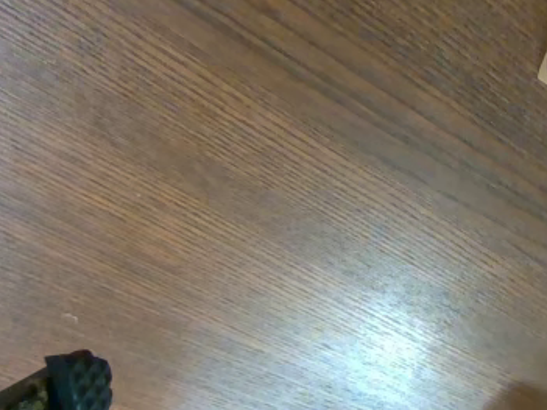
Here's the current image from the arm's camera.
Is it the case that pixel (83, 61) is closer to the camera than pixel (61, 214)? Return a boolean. true
